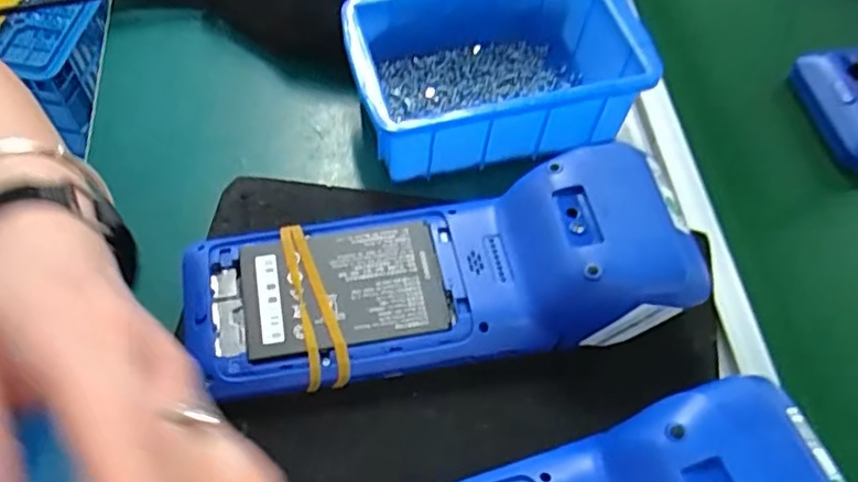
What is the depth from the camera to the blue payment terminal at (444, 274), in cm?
30.3
